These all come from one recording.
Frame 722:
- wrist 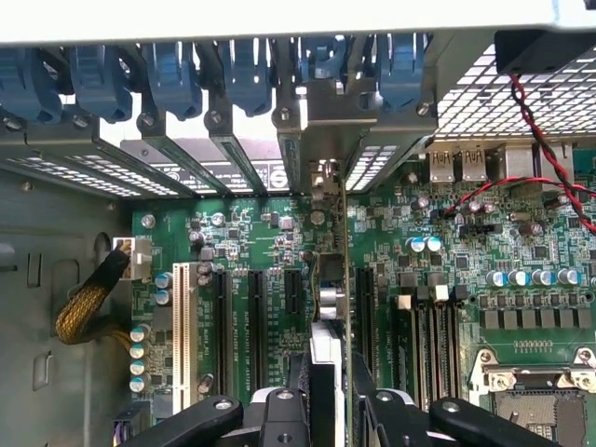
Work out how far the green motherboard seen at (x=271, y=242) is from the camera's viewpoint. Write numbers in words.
Twenty-two centimetres
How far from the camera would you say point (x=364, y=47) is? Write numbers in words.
Ten centimetres
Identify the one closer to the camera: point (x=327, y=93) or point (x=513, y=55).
Point (x=513, y=55)
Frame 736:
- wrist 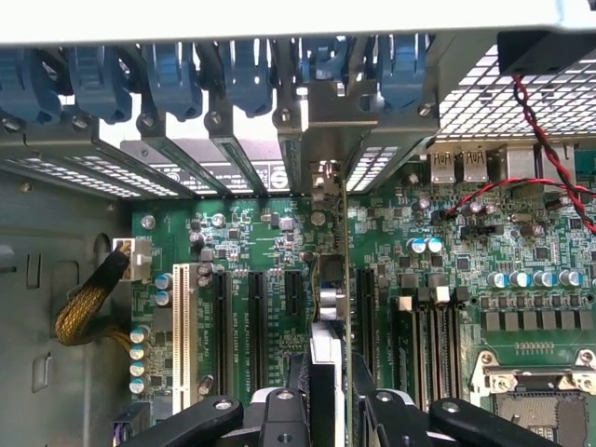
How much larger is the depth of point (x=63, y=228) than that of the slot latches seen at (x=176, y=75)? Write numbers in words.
Seven centimetres
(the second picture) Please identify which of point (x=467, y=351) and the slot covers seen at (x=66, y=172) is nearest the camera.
The slot covers seen at (x=66, y=172)
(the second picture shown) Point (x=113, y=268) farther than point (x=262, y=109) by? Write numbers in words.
Six centimetres
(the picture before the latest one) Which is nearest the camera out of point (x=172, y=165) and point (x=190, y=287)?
Point (x=172, y=165)
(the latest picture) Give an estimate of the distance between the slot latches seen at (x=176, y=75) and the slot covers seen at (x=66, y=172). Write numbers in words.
Eight centimetres
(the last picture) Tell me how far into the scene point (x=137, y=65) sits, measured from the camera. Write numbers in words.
Ten centimetres
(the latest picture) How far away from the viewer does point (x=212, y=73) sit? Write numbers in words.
Ten centimetres
